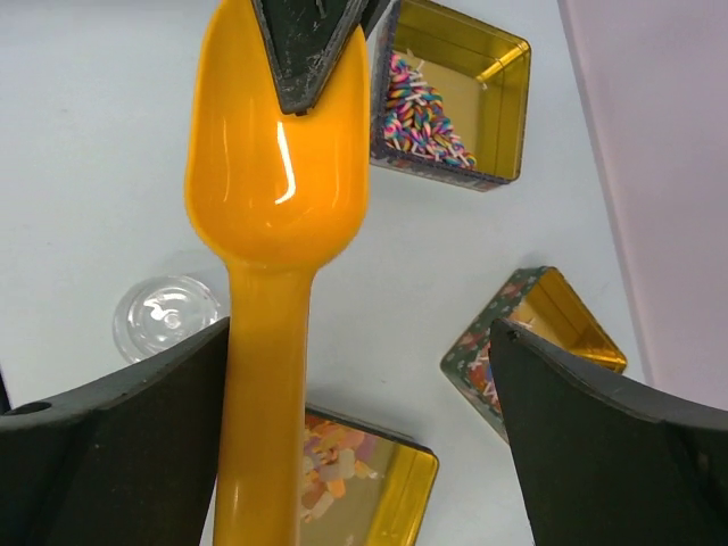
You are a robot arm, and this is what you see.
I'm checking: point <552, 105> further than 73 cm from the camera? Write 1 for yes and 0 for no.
0
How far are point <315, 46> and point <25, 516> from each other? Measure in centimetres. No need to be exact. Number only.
16
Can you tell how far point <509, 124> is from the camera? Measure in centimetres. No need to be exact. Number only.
52
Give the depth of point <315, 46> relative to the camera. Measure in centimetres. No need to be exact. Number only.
16
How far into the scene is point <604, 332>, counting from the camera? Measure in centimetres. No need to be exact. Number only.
53
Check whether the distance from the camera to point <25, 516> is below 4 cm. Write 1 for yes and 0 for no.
0
